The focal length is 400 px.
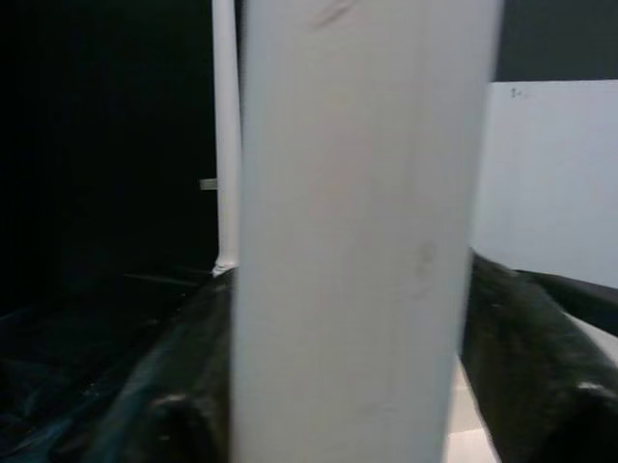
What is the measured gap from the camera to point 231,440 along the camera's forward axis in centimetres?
6.2

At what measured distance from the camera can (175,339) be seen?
6.3cm

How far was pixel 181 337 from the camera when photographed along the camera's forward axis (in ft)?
0.206

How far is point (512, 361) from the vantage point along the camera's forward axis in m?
0.064

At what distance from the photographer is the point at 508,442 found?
0.065 meters

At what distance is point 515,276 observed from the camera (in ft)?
0.251

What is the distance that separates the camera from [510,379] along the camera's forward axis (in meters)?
0.064

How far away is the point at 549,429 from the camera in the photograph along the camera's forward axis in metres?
0.057

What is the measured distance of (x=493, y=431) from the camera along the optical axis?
0.230ft

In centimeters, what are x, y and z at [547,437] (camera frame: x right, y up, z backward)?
(3.4, -3.0, -5.7)
